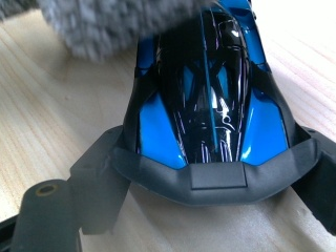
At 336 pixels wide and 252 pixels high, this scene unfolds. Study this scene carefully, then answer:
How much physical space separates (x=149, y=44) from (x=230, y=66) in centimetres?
3.8

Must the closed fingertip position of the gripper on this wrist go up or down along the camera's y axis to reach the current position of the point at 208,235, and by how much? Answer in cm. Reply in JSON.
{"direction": "down", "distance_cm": 3.6}

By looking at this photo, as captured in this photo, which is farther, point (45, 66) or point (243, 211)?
point (45, 66)

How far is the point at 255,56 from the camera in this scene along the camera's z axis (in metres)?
0.095

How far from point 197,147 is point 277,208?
1.96 inches

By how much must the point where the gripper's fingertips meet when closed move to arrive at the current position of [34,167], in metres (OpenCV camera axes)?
(-0.082, 0.011, 0.002)

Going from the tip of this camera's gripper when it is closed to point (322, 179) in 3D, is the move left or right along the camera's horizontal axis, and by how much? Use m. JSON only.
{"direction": "right", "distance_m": 0.027}

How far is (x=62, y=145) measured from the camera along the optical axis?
11.7 centimetres

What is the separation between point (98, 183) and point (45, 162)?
64 millimetres

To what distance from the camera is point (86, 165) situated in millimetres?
64

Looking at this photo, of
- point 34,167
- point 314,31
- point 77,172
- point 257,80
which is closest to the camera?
point 77,172

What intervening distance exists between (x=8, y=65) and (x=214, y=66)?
0.441 feet

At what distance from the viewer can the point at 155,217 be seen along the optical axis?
0.313ft

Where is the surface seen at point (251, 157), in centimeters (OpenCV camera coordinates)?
(2.6, 1.0, 6.8)

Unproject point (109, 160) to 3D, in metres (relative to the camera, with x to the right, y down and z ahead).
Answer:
(-0.017, 0.011, 0.070)

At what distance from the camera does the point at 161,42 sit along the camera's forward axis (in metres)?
0.096

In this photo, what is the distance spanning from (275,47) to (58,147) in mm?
138

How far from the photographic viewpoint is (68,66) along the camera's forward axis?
0.145 m

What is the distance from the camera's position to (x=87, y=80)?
138mm

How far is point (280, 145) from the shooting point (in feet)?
0.225

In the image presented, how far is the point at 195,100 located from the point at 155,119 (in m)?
0.015

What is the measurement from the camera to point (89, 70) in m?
0.142

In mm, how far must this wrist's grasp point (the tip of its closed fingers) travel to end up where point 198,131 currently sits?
38

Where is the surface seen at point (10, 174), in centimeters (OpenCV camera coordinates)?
(-7.3, 2.3, 11.2)

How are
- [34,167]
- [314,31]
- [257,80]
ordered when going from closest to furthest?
[257,80], [34,167], [314,31]

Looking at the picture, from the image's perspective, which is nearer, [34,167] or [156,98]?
[156,98]

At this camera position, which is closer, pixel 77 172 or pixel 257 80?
pixel 77 172
